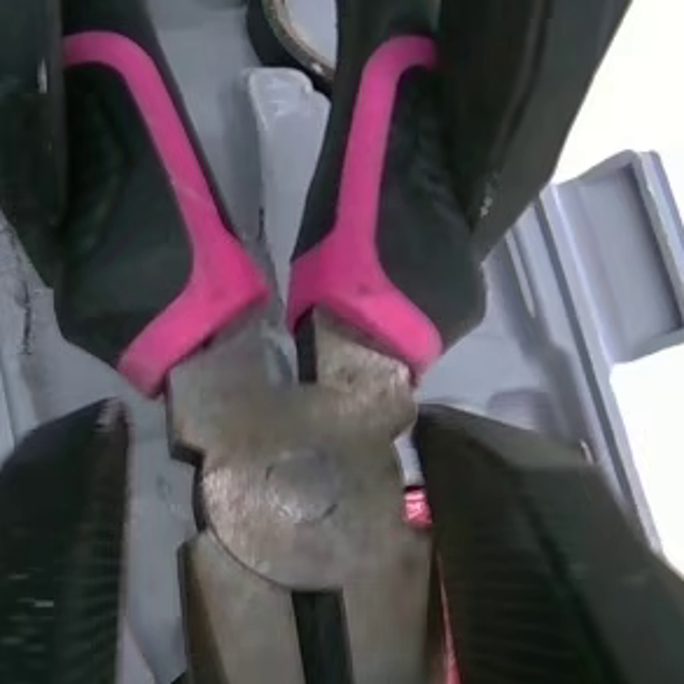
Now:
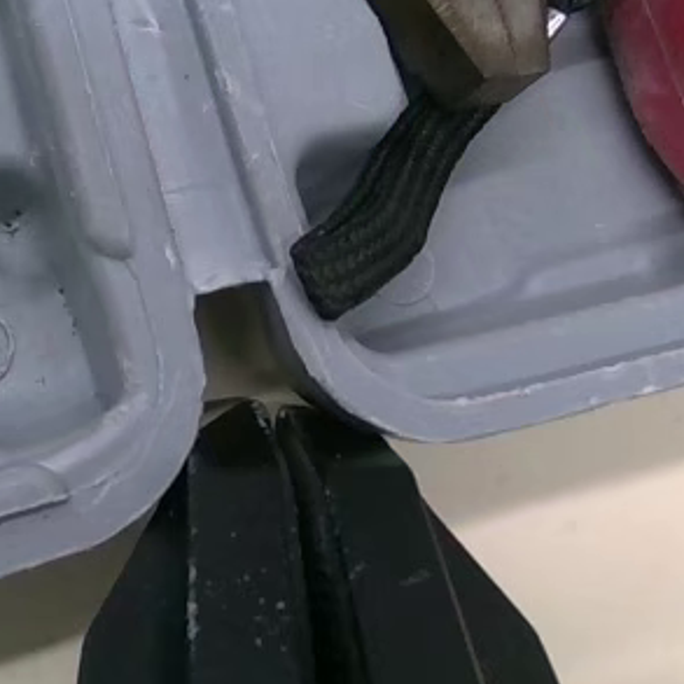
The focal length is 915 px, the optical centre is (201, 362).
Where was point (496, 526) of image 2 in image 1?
out of view
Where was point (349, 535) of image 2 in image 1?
out of view
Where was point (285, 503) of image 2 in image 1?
out of view
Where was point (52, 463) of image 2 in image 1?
out of view
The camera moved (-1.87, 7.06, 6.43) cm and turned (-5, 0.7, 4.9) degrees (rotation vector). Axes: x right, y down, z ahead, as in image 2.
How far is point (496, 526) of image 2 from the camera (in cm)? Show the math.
In image 1: out of view, so can't triangulate
Estimated depth: about 10.6 cm
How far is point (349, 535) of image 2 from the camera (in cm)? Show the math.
In image 1: out of view, so can't triangulate
Estimated depth: about 7.1 cm
